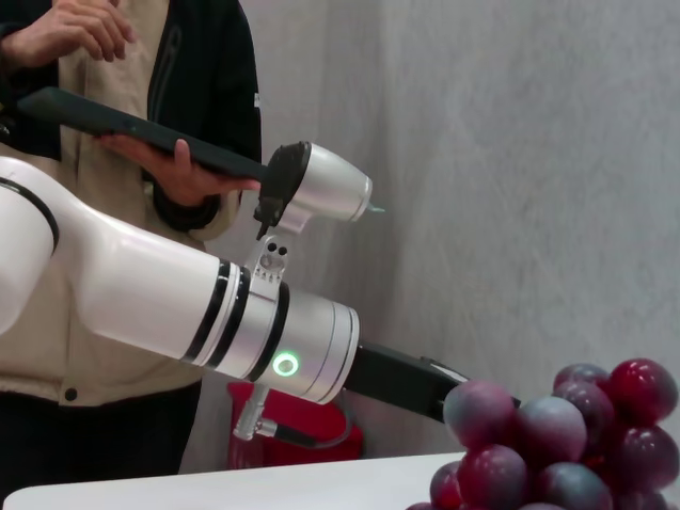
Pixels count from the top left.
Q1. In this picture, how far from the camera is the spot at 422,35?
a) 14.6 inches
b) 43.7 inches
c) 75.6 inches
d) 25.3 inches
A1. b

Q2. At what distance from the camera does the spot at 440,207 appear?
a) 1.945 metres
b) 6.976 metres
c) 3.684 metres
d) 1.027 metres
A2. d

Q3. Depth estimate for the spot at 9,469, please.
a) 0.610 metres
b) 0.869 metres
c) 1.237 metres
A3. b

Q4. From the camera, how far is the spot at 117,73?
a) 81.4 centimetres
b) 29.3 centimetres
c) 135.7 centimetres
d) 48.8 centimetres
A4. a

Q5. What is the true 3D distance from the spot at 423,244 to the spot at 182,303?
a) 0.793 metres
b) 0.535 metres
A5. a

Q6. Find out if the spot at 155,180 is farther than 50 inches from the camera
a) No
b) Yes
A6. a

